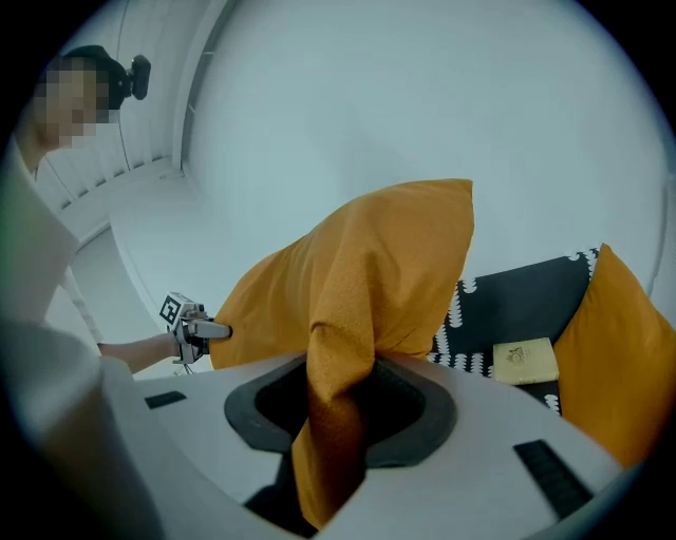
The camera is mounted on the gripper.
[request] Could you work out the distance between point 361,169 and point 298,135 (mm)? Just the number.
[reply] 337
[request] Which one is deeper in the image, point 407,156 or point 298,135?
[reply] point 298,135
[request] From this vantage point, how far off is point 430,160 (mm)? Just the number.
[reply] 395
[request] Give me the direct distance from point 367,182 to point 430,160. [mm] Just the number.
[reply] 226
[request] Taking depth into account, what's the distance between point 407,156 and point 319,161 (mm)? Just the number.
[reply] 341
